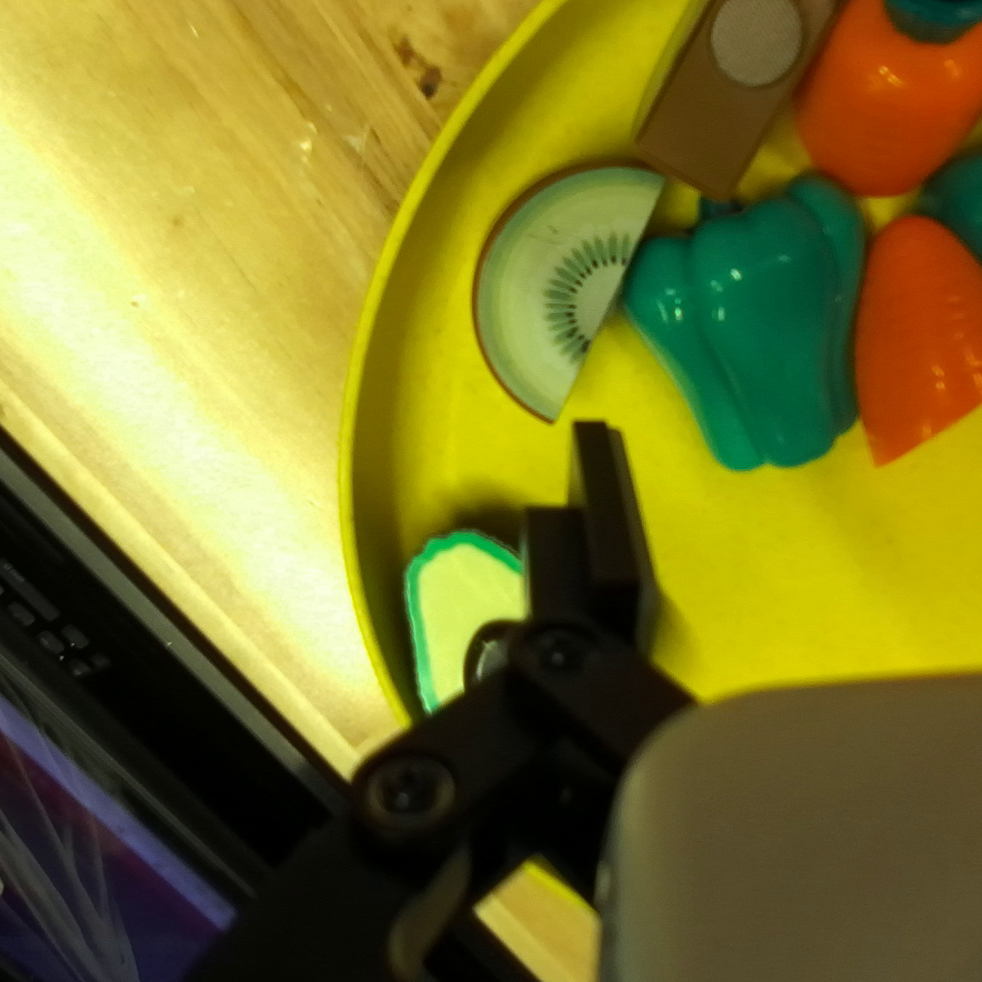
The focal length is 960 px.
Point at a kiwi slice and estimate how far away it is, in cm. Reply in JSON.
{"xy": [549, 282], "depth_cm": 17.8}
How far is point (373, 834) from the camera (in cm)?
8.9
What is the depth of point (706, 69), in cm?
16.2
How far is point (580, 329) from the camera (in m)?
0.181
